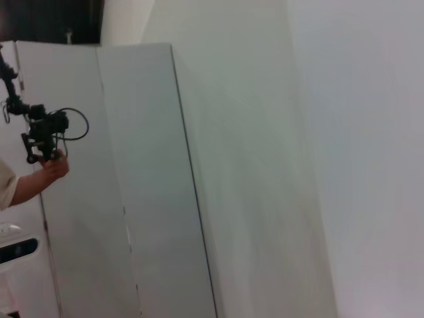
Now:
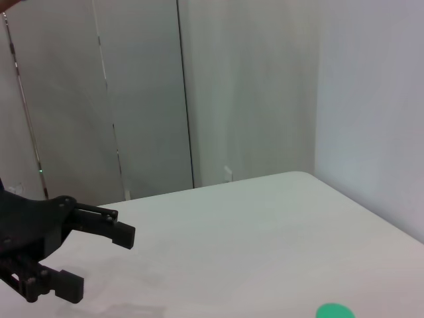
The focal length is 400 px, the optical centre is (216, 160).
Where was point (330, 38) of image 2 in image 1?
[326, 189]
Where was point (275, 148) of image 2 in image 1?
[297, 292]
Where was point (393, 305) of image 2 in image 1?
out of view
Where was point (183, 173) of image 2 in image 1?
out of view
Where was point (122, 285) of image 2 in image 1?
out of view
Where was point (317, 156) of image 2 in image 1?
[337, 298]
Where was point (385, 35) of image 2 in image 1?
[371, 186]
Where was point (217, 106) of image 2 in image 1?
[236, 254]
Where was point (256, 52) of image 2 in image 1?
[266, 203]
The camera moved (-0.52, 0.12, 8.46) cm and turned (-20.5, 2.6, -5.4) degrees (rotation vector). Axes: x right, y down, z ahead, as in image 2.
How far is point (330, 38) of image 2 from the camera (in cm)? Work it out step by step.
Same point in image 1: (326, 189)
Lens distortion: small
Without the rotation = (326, 189) rotated by (20.5, -2.6, 5.4) degrees = (314, 53)
Shift in x = 314 − 330 = -16 px
Pixels from centre = 314 − 216 = 98 px
Depth = (focal length × move right − pixels from centre × move ahead) / shift = (400 × (-0.52) − 98 × 8.46) / (-16) = (-208 − 829.08) / (-16) = -1037.08 / (-16) = 64.8 cm
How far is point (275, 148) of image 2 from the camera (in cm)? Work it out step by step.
Same point in image 1: (297, 292)
Lens distortion: small
Without the rotation = (297, 292) rotated by (20.5, -2.6, 5.4) degrees = (269, 150)
Shift in x = 269 − 275 = -6 px, too small to triangulate
Depth by eye ≈ 93.8 cm
